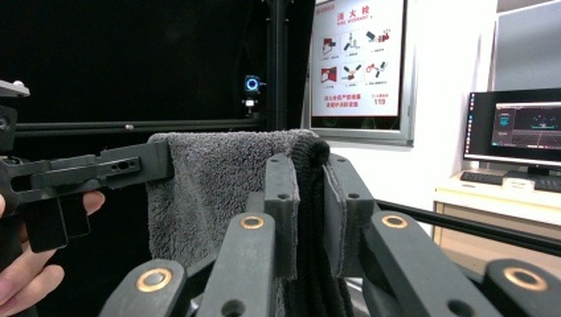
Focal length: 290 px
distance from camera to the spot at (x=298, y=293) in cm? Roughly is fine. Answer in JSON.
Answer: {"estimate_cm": 9}
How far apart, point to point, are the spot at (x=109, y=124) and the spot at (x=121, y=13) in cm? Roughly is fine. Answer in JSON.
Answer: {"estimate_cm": 40}
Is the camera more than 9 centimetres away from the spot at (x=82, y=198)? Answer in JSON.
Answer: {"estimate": true}
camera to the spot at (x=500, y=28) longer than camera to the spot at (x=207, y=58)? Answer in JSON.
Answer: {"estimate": true}
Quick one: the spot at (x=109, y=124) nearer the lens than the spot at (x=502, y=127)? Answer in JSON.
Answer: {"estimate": true}
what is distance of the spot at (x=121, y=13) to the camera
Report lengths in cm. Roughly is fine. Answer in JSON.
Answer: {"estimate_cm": 101}
